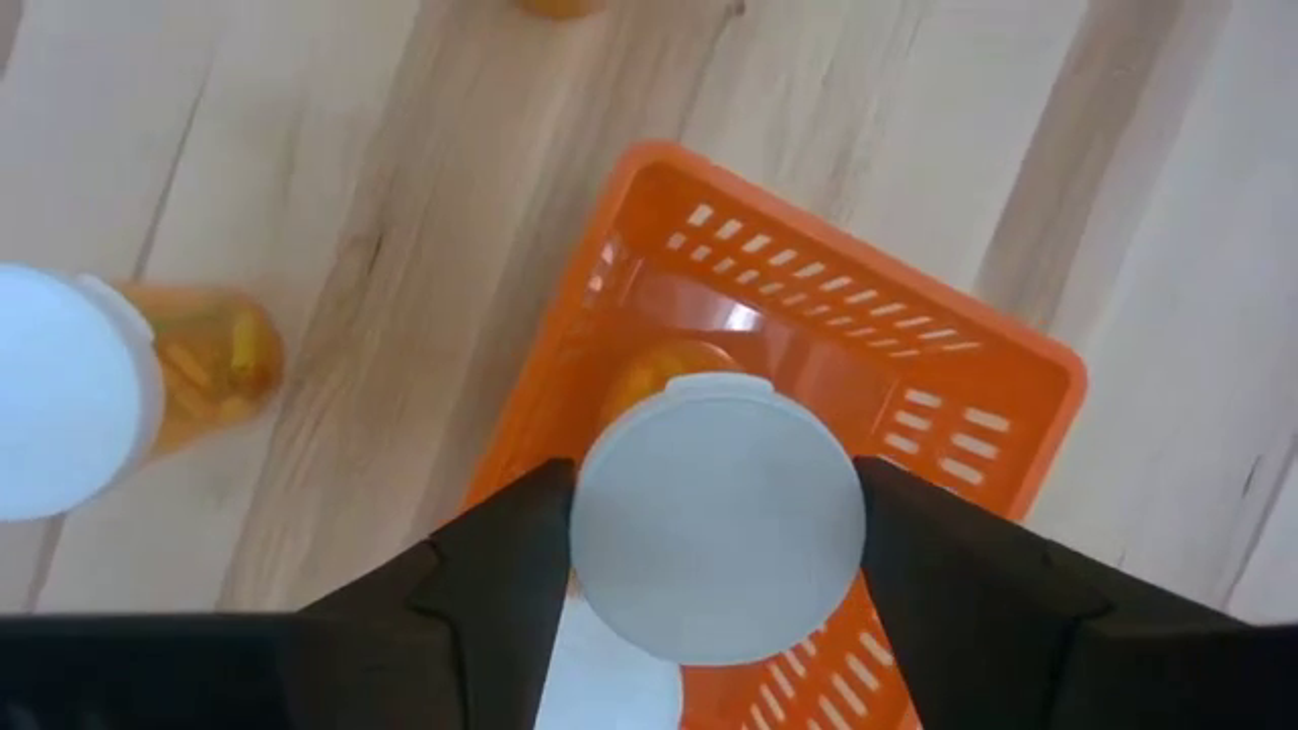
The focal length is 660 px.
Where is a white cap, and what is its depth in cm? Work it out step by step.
Pixel: (714, 522)
Edge pixels: (717, 374), (717, 666)
Size in pixels = 666 - 374 = 292 px
Physical size ≈ 4.5 cm
Distance from the camera = focal length · physical size / size in pixels = 660 · 4.5 / 292 = 10.2 cm
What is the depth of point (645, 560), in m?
0.098
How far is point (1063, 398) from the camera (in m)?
0.143
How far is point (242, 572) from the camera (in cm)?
18.4
